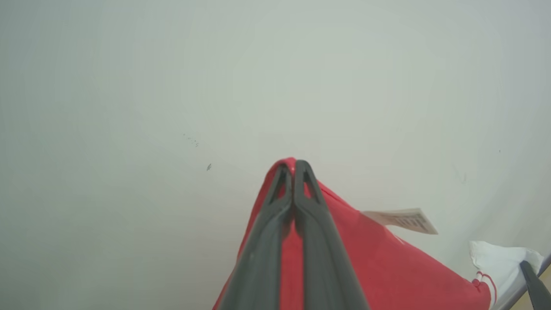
Of the two, the spot at column 76, row 196 and the spot at column 61, row 47, the farther is the spot at column 76, row 196.
From the camera's viewpoint, the closer of the spot at column 336, row 51 and the spot at column 117, row 179 is the spot at column 117, row 179.
The spot at column 49, row 8 appears at a camera distance of 21.0cm.
The camera is separated from the spot at column 123, row 260 by 29.5cm.
Measured in 3D, the distance from the spot at column 49, row 8 to the spot at column 336, row 51 is 30.0cm.
Relative to the camera, the spot at column 89, row 206 sits at a depth of 26.5cm.
